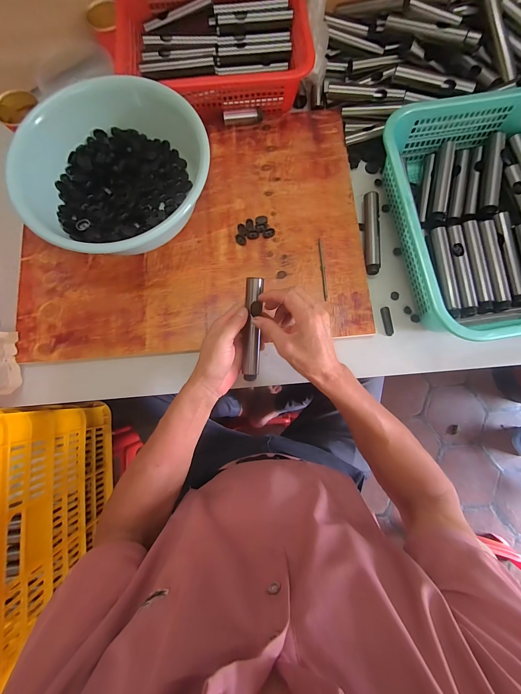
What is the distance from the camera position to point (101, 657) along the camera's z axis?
0.206 m

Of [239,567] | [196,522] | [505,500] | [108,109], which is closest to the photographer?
[239,567]

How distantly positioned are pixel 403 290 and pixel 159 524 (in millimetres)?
529

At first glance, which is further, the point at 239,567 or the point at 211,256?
the point at 211,256

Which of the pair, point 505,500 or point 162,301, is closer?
point 162,301

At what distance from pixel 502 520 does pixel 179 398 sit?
128.1cm

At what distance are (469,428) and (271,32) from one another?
52.08 inches

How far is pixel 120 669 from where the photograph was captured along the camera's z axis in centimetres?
19.6

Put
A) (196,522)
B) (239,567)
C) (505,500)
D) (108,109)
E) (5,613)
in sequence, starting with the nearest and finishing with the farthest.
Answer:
(239,567), (196,522), (5,613), (108,109), (505,500)

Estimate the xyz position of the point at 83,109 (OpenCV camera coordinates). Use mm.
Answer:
(-291, -390, 455)

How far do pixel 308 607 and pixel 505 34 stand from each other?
2.705 feet

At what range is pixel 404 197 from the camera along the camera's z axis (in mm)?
411

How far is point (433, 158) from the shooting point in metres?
0.506

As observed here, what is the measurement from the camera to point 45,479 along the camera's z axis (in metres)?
0.477

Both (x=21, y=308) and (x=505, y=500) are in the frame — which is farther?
(x=505, y=500)

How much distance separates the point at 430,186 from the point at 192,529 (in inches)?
25.56

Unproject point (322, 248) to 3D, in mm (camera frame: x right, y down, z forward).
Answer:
(111, -175, 491)

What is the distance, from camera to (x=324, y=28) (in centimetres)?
48.8

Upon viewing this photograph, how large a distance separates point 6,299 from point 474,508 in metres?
1.482

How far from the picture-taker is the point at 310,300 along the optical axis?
0.360 metres

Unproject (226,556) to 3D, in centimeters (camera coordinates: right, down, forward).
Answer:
(-3.3, 20.1, 26.6)

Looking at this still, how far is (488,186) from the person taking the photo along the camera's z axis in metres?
0.478

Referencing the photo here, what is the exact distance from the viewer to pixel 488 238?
0.453 meters
